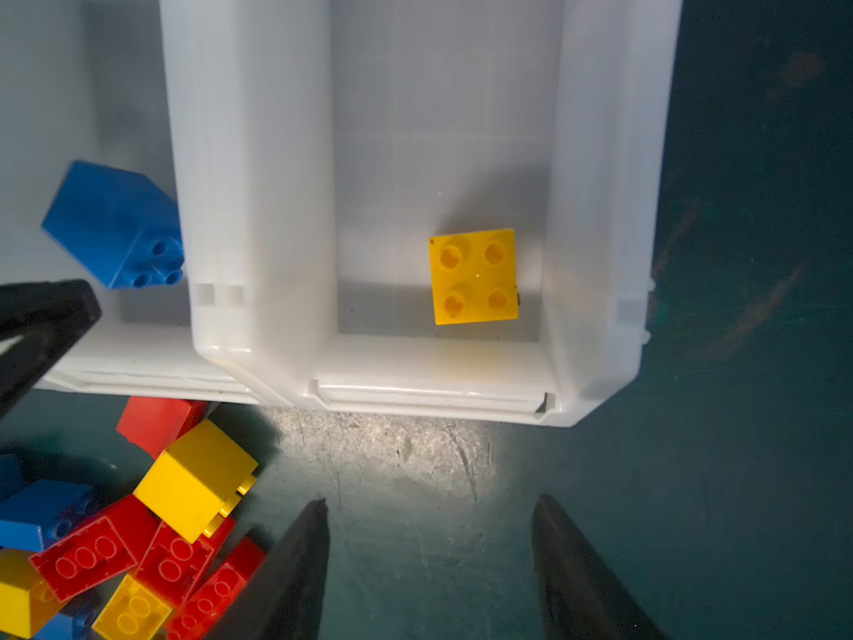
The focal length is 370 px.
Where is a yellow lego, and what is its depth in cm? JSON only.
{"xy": [473, 259], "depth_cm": 13.9}
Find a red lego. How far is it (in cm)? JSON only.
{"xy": [105, 547], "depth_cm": 21.1}
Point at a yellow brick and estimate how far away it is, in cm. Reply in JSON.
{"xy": [12, 600], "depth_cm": 21.1}
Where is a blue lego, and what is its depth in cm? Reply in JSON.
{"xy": [112, 219], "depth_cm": 15.0}
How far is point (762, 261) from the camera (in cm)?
16.7
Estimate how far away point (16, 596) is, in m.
0.211
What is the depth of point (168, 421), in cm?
19.8
